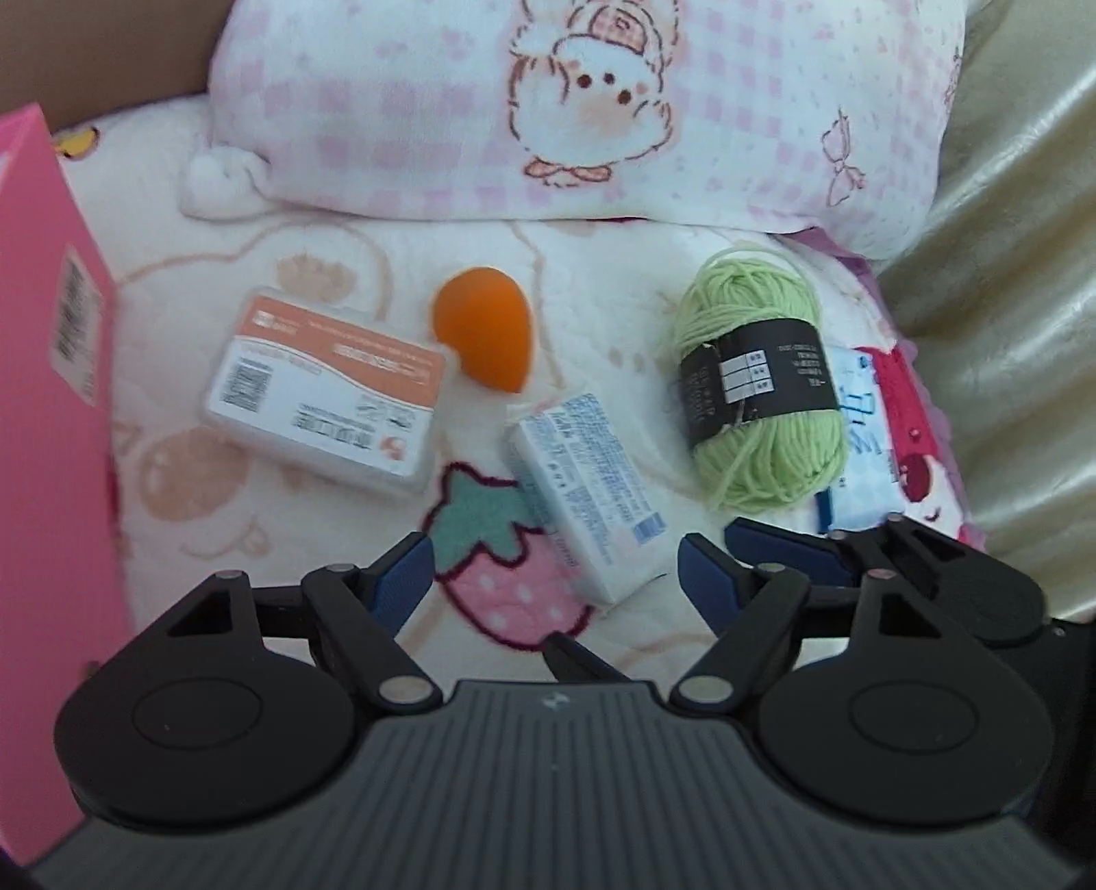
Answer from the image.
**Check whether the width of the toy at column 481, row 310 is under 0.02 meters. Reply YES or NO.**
NO

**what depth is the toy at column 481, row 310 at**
200 millimeters, roughly.

